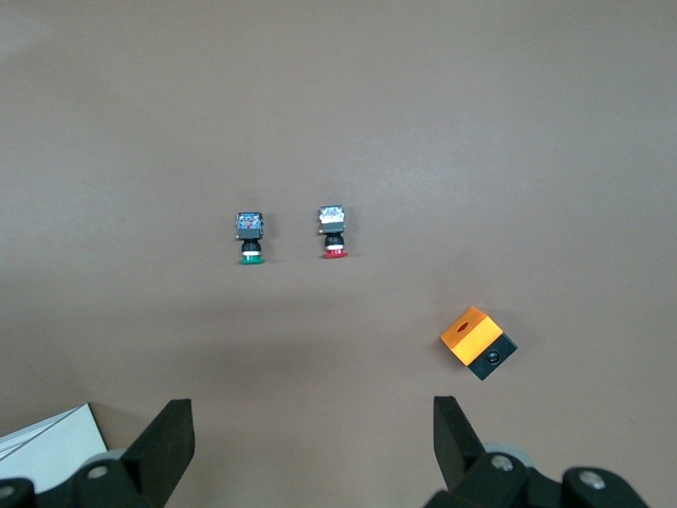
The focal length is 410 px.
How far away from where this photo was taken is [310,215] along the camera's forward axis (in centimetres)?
64.8

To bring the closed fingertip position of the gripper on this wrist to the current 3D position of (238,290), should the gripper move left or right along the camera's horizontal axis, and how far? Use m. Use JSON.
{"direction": "left", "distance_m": 0.154}

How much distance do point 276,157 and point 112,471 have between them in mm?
577

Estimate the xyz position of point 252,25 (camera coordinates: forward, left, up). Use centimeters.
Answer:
(62.7, 13.7, 35.5)

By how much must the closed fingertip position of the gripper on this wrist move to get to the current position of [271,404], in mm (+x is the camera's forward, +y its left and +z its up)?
(509, 104, -186)

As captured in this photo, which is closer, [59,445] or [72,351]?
[59,445]

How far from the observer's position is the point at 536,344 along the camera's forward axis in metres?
0.652

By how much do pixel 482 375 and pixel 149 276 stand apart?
537 mm

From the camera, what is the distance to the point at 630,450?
0.661 metres

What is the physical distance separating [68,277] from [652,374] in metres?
0.959

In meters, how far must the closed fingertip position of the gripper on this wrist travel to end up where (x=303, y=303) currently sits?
0.497

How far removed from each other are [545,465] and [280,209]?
60.2cm

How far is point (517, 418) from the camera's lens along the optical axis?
663 millimetres

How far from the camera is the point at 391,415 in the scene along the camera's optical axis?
669 mm

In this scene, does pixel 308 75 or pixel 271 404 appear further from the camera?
pixel 271 404

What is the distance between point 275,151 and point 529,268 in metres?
0.439

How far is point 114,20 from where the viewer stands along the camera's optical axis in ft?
2.076

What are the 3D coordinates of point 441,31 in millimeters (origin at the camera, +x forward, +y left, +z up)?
(619, -153, 342)

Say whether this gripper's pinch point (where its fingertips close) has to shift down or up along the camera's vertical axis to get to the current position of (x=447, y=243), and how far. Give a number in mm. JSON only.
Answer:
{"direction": "up", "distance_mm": 78}

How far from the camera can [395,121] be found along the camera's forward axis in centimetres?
63.2

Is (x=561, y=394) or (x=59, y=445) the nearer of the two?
(x=59, y=445)

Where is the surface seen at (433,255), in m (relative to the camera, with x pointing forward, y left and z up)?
(0.646, -0.145, 0.000)

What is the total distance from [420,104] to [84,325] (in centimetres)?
65.0

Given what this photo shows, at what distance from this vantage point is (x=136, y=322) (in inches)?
26.29

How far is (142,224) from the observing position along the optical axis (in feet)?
2.151
